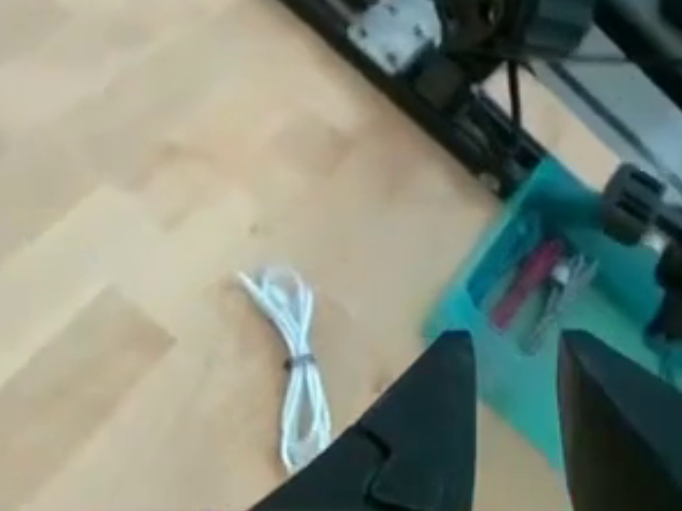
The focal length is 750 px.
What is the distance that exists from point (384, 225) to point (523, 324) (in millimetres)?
130

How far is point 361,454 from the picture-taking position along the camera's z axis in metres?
0.070

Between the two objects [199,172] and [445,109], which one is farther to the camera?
[445,109]

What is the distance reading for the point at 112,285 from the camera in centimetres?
43.8

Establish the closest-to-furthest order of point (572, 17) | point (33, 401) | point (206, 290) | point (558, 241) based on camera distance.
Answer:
point (33, 401), point (206, 290), point (572, 17), point (558, 241)

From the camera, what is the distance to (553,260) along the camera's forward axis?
1.960 ft

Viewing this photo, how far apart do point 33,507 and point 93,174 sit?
189 millimetres

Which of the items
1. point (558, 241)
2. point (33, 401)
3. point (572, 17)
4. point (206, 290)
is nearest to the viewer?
point (33, 401)

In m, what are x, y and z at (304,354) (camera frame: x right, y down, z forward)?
(-0.020, 0.058, 0.451)

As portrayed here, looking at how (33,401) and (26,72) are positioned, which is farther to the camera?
(26,72)

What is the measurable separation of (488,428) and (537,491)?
0.054 m

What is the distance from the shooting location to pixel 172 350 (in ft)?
1.432

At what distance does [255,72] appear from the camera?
56.5cm

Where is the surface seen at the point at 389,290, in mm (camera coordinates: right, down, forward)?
(36, 24, 526)

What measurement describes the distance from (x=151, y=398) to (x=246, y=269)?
0.101m

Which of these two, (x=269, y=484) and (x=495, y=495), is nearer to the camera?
(x=269, y=484)

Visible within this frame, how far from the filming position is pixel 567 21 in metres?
0.532

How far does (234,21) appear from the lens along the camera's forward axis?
0.579m

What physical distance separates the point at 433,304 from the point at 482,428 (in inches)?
3.69

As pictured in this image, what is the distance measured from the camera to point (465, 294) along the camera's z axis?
0.481 meters

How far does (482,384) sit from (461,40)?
0.264 meters

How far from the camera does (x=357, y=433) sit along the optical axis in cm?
7.5

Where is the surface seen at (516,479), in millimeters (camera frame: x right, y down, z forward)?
(120, 151, 500)
